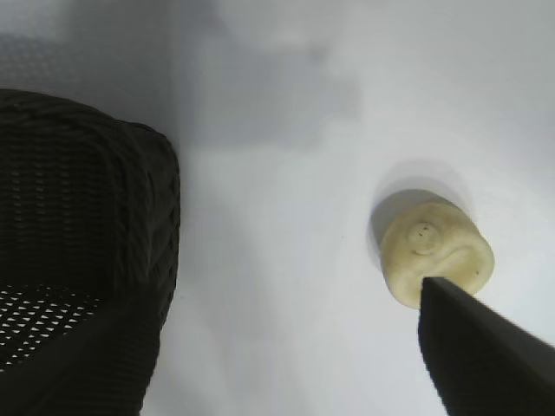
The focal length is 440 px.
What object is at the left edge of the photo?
It is a dark woven basket.
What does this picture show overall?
A dark woven basket and a rounded, pale yellow item sit on a pale surface, with dark gripper fingers blurred at the bottom edge.
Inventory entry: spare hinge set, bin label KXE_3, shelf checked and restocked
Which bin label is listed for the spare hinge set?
KXE_3
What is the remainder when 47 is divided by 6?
5
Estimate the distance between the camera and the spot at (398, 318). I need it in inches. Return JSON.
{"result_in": 12.3}
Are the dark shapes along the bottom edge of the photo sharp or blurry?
Blurry
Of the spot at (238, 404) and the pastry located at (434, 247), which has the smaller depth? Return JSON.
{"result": "pastry located at (434, 247)"}
